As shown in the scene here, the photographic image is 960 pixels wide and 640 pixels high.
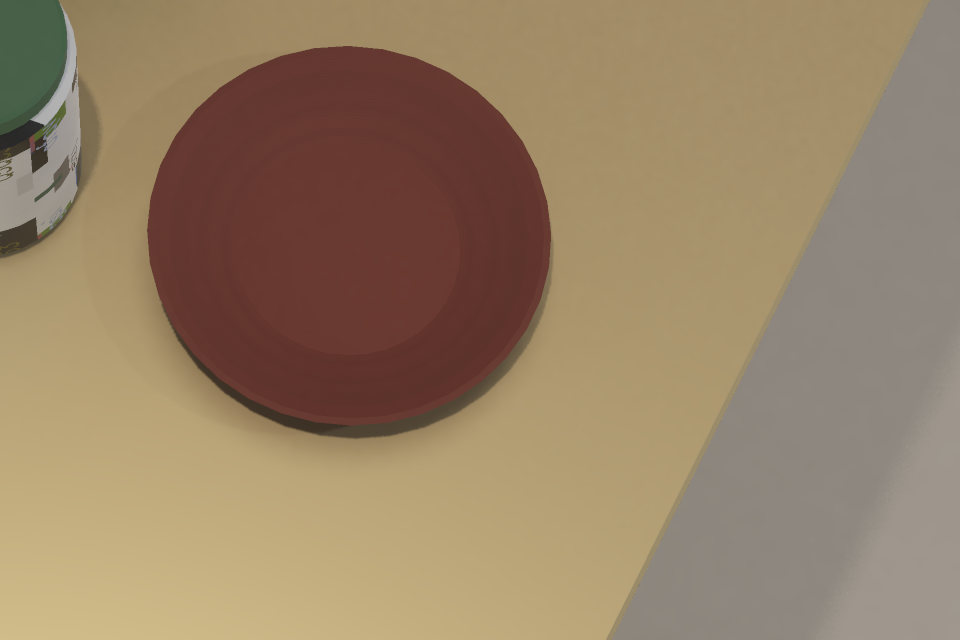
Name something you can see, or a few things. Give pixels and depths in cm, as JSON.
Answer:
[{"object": "plate", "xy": [349, 235], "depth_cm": 155.8}]

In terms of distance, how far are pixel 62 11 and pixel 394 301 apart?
0.201 metres

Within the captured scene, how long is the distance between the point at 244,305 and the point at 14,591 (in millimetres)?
151

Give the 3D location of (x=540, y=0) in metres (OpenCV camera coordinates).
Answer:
(0.026, -0.136, 1.604)

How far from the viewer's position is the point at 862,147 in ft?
8.526

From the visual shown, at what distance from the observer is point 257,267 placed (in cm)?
155.1

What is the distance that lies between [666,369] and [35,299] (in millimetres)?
261

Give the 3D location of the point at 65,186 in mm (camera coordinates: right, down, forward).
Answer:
(-168, -54, 1523)

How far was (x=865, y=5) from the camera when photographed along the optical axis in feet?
5.302

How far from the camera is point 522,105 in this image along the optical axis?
62.52 inches

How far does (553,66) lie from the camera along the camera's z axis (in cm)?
159.5

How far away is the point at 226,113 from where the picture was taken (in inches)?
61.23

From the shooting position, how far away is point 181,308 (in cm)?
152.4

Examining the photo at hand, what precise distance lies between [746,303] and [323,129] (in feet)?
0.625

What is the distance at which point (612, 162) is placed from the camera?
5.193 feet
